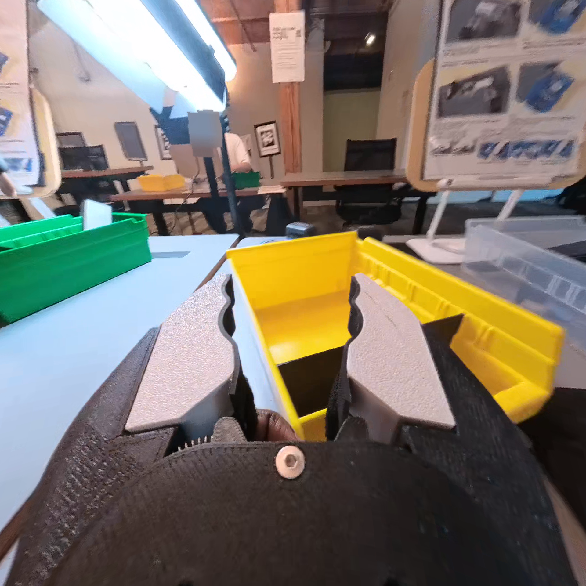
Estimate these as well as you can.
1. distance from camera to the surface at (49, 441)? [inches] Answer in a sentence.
In this image, the depth of the surface at (49, 441) is roughly 8.3 inches.
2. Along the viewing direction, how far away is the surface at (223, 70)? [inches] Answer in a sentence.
From where the picture was taken, the surface at (223, 70) is about 20.7 inches away.
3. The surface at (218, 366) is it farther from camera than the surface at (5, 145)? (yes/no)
no
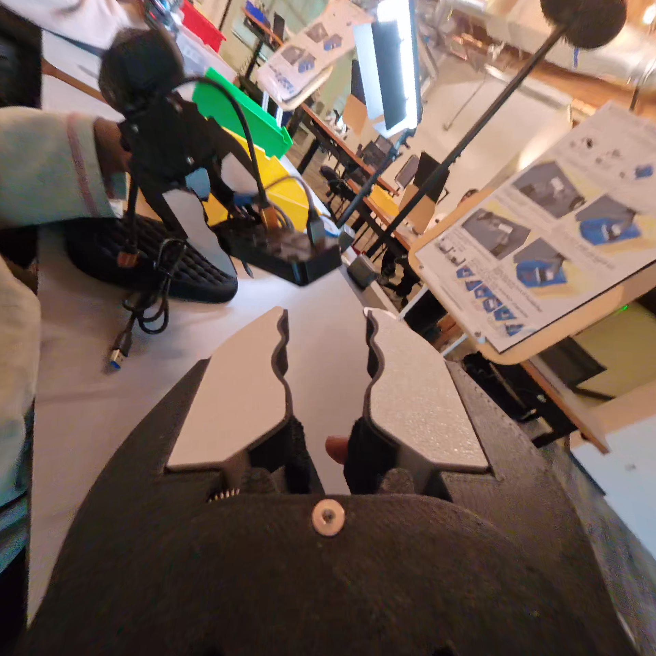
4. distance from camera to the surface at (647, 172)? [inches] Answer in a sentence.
In this image, the depth of the surface at (647, 172) is roughly 18.2 inches.
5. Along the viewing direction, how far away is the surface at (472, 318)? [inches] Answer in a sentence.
From where the picture was taken, the surface at (472, 318) is about 21.5 inches away.
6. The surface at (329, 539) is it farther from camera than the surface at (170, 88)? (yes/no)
no
